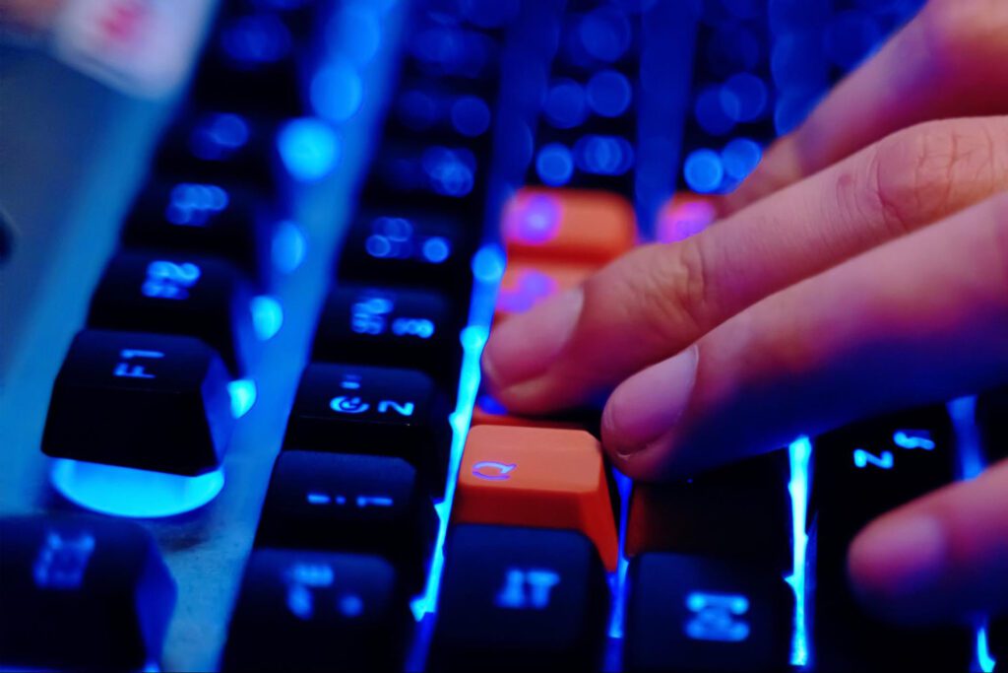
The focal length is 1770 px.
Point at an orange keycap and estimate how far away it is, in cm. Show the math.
Location: (536, 484)
Opposite edges: (462, 459), (611, 505)
Size in the image = sqrt((611 - 462)^2 + (505 - 459)^2) = 156 px
Actual size: about 1.6 cm
Depth = focal length * actual size / size in the image = 1770 * 1.6 / 156 = 18.2 cm
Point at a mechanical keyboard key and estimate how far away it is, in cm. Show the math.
Location: (139, 403)
Opposite edges: (52, 396), (229, 411)
Size in the image = sqrt((229 - 52)^2 + (411 - 396)^2) = 178 px
Actual size: about 1.9 cm
Depth = focal length * actual size / size in the image = 1770 * 1.9 / 178 = 18.9 cm
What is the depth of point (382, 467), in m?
0.183
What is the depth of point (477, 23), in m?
0.249
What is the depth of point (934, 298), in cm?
17.9
